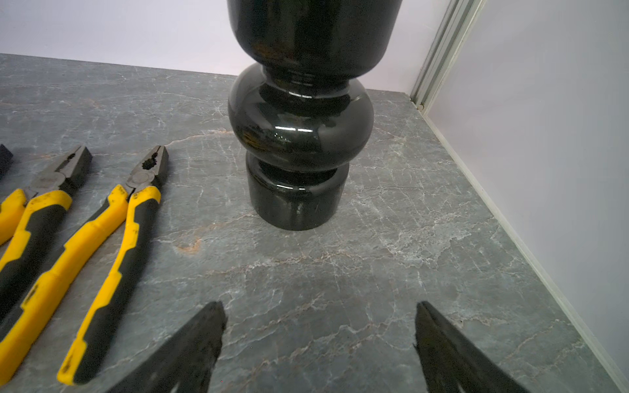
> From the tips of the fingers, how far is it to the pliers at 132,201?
about 0.174 meters
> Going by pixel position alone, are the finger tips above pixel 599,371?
yes
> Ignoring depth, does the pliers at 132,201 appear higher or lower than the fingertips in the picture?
higher
